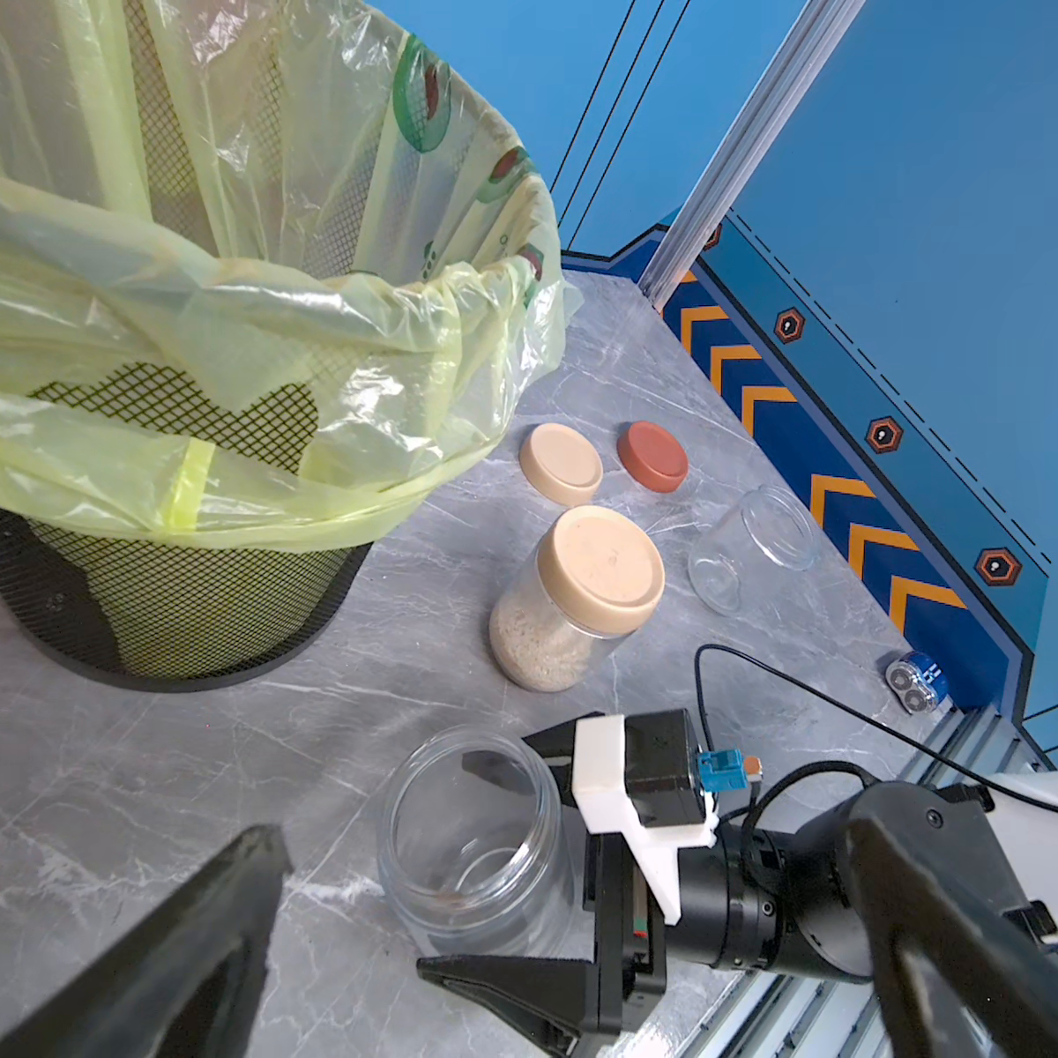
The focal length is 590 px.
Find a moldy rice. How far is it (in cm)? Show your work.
Pixel: (540, 646)
Edges: (493, 612), (579, 680)
Span in the image = √((579 − 493)² + (680 − 612)²) = 110 px
True span ≈ 7.3 cm
Depth = focal length × true span ÷ span in the image = 590 × 7.3 ÷ 110 = 39.2 cm
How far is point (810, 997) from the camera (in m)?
0.400
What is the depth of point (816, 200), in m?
0.792
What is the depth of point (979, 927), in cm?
6.7
